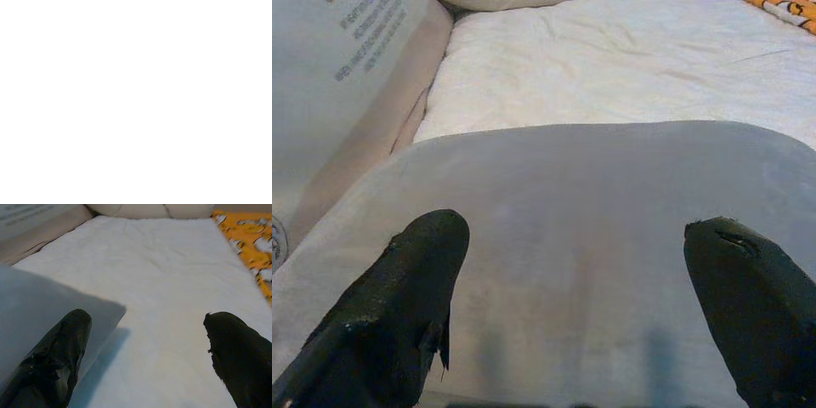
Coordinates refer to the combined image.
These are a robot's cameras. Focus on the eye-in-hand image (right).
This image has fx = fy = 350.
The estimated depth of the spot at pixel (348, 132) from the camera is 451 millimetres.
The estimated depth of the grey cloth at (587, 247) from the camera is 182 millimetres.
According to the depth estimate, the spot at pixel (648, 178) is 210 millimetres from the camera.
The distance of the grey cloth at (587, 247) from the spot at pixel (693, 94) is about 467 millimetres.
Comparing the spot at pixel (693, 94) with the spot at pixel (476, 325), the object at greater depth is the spot at pixel (693, 94).
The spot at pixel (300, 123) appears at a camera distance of 382 millimetres.
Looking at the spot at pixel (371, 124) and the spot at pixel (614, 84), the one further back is the spot at pixel (614, 84).
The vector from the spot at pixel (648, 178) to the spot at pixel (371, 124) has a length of 438 millimetres.
